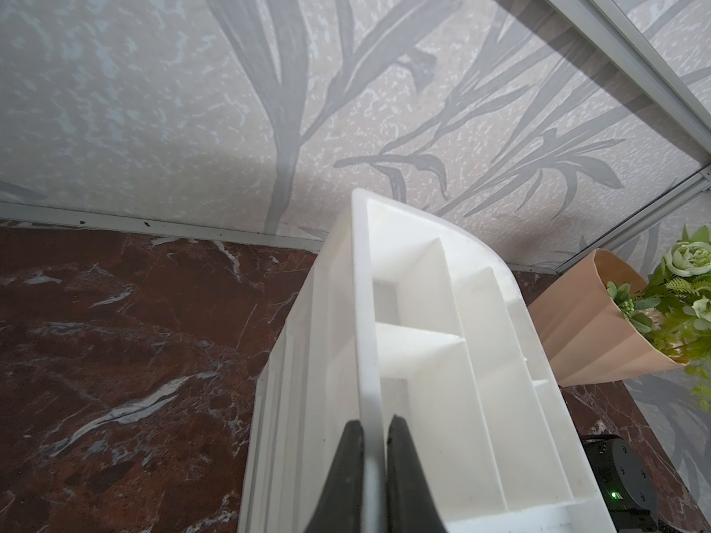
The depth of pixel [269, 512] is 6.6 inches.
The distance between the lens and pixel [29, 101] is 11.4 inches.
The vector from pixel [66, 214] to pixel [530, 126] has a length of 23.6 inches.
The distance between the lens and pixel [66, 214] is 14.2 inches.
As far as I can tell, pixel [75, 134] is 12.5 inches from the camera.
